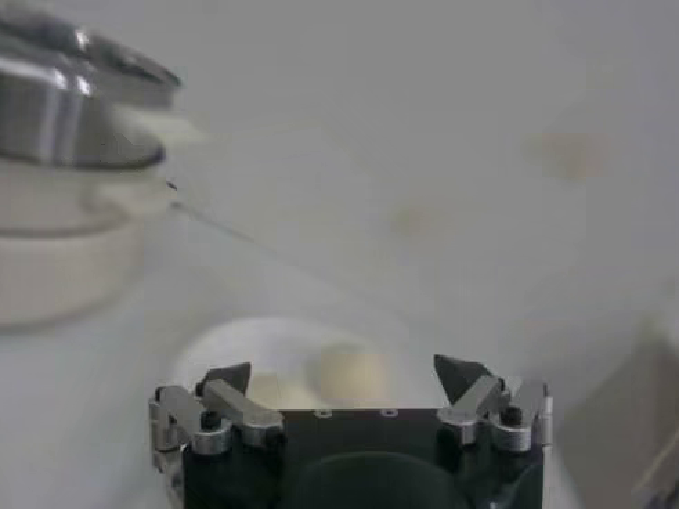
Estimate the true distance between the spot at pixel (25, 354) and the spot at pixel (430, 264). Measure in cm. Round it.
That's roughly 51 cm.
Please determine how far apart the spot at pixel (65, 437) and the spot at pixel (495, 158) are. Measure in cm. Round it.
That's roughly 57 cm.
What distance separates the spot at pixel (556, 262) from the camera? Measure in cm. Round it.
About 64 cm from the camera.
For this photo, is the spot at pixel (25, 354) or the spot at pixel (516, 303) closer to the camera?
The spot at pixel (25, 354) is the nearer one.
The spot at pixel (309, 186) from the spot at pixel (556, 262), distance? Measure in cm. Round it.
I'd say 37 cm.
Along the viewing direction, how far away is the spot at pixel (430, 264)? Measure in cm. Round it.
Its depth is about 67 cm.
